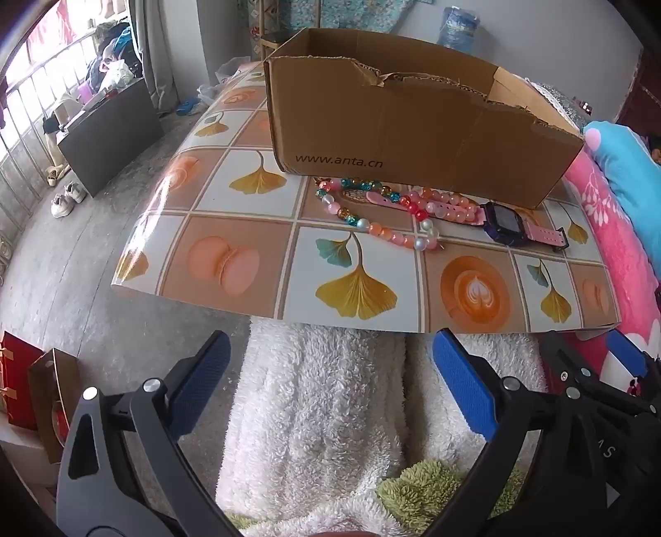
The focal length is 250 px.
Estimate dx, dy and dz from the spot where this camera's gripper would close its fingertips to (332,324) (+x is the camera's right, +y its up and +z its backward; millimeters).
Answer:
(0, -5, -32)

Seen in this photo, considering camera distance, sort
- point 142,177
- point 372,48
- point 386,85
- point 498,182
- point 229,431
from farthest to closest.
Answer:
point 142,177, point 372,48, point 498,182, point 229,431, point 386,85

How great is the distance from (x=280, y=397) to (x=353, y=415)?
0.054 metres

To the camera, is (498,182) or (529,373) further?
(498,182)

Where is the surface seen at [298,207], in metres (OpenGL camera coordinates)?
(-0.029, 0.047, -0.212)

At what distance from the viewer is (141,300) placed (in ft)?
2.084

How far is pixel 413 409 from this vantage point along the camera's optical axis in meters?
0.200

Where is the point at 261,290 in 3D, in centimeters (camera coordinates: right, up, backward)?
(-4.9, -1.9, -17.2)

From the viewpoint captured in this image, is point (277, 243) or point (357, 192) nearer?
point (277, 243)

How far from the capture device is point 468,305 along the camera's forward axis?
17.2cm

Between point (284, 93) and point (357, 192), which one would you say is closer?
point (284, 93)

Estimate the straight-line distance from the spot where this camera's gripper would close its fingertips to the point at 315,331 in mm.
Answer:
59

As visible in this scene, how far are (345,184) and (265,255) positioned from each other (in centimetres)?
9.6

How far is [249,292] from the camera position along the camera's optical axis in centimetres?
17.1

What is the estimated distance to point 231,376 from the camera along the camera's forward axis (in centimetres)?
56.6

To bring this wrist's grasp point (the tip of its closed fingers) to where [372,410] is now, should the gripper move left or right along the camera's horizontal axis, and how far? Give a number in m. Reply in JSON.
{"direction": "right", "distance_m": 0.031}

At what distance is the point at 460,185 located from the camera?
0.226 metres

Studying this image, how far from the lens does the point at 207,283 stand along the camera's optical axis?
17.2cm

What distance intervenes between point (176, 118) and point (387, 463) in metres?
1.835

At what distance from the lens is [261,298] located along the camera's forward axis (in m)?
0.169

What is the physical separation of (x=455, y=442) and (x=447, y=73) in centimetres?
47.5

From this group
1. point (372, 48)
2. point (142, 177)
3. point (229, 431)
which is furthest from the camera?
point (142, 177)

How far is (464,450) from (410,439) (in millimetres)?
55

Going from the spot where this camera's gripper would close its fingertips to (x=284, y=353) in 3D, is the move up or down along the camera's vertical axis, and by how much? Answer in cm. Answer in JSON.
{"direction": "down", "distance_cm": 3.4}

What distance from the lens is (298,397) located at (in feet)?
0.532

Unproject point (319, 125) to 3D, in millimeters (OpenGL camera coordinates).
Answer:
(-11, 111, -183)

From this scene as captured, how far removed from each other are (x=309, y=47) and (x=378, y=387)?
0.434 m
